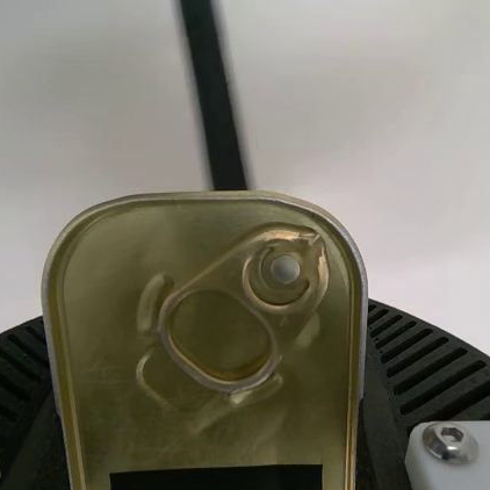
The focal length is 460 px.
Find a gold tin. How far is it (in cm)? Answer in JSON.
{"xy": [206, 310], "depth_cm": 7.8}
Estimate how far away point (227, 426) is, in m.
0.081
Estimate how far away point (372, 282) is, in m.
0.219
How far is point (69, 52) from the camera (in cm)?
21.2
